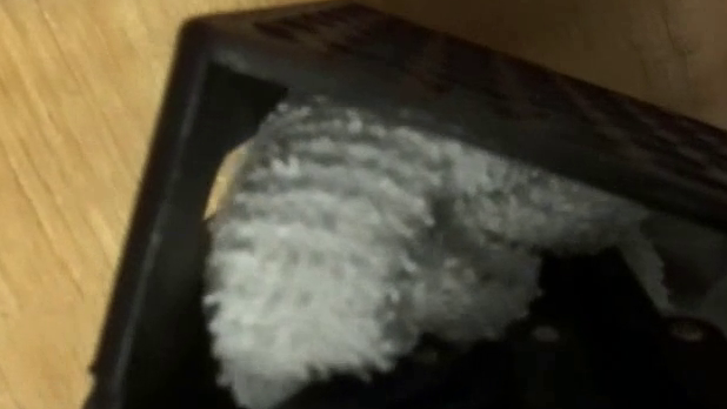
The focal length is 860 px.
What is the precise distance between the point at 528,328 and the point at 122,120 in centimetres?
15.3

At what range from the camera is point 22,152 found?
0.820 feet

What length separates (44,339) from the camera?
0.27 metres

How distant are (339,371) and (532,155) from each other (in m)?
0.04

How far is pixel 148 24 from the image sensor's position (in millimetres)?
236

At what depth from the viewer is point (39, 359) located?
26.7 cm

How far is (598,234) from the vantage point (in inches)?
6.04

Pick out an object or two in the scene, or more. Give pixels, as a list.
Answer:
- white fluffy towel (322, 256)

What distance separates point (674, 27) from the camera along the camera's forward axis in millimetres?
220

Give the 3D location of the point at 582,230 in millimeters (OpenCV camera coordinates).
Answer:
(39, 5, 151)

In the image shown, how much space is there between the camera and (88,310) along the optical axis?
0.855ft

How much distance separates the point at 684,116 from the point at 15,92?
0.18 metres

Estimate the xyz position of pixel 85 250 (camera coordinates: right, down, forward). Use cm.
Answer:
(-8.1, 1.3, 25.6)

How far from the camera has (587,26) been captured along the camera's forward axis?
22.3 centimetres

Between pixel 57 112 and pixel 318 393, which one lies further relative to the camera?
pixel 57 112

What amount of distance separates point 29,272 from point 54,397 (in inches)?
1.59
